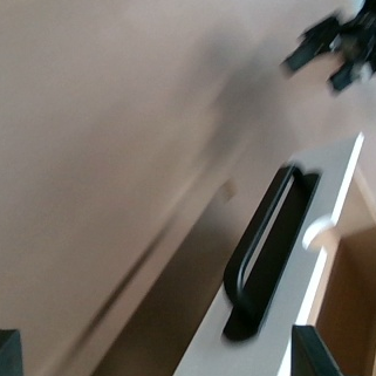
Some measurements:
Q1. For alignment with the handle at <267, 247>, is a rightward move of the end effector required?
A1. Yes

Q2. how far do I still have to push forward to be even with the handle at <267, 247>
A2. Roughly 18.0 centimeters ahead of the tips.

